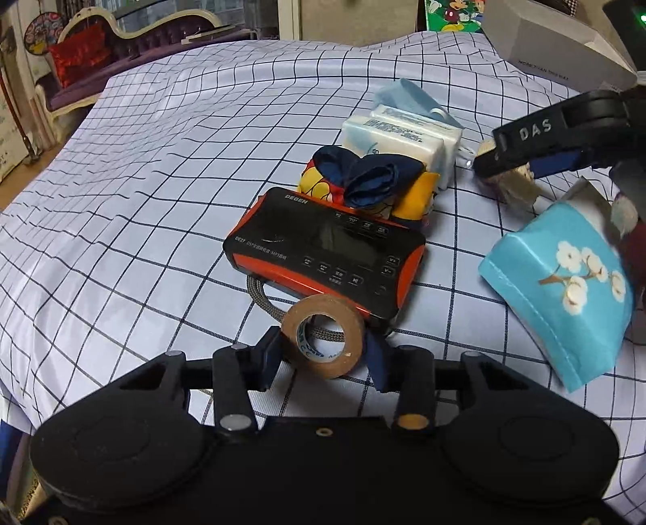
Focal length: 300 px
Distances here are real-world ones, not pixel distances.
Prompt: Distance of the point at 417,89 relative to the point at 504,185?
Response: About 10.3 cm.

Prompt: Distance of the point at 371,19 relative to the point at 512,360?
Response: About 88.3 cm.

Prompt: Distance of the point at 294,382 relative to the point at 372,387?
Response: About 4.3 cm.

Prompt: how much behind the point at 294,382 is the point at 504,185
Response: 4.4 cm behind.

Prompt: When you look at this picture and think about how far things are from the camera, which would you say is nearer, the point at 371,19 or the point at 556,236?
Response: The nearer one is the point at 556,236.

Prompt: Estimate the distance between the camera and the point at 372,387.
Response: It's roughly 15.2 cm from the lens.

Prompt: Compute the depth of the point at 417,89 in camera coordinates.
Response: It's about 20.5 cm away.

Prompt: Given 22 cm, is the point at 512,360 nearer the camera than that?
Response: yes

